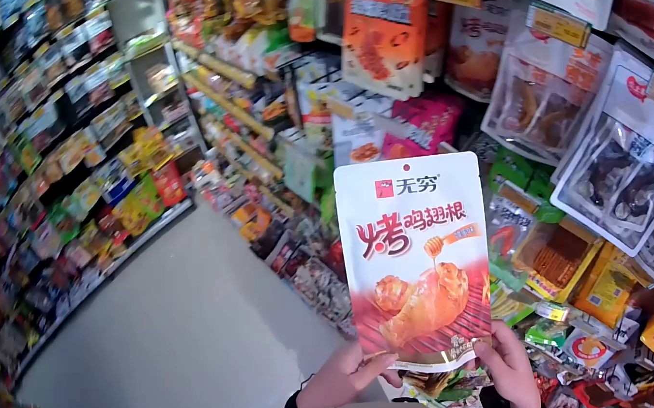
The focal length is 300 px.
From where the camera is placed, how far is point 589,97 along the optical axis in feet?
1.051

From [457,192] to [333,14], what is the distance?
576 mm

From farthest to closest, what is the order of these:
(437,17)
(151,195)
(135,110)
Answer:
(151,195) → (135,110) → (437,17)

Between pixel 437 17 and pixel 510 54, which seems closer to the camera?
pixel 510 54

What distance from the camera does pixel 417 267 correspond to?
0.298 m

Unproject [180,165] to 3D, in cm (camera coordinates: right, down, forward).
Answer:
(-107.3, -25.2, 196.4)

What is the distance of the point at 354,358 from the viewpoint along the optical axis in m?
0.298

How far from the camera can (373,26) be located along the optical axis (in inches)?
19.99

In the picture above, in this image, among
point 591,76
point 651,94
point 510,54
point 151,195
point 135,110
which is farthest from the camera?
point 151,195

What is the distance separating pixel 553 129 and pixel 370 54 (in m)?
0.394

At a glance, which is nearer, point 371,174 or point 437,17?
point 371,174

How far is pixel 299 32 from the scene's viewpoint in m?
0.746

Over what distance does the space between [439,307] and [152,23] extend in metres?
1.912

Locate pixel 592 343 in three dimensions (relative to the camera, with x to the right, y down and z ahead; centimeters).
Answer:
(71.6, 43.3, 51.4)

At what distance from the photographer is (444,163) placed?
0.321 m

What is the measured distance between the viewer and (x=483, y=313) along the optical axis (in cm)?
29.0

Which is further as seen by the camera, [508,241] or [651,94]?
[508,241]

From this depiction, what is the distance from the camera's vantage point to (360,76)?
0.613 metres

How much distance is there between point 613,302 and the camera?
408mm

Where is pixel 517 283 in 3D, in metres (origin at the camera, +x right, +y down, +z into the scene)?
(0.414, 0.191, 0.547)

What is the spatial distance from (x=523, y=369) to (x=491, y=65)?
0.573m

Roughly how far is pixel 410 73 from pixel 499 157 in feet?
0.905

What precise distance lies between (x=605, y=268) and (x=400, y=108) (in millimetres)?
632
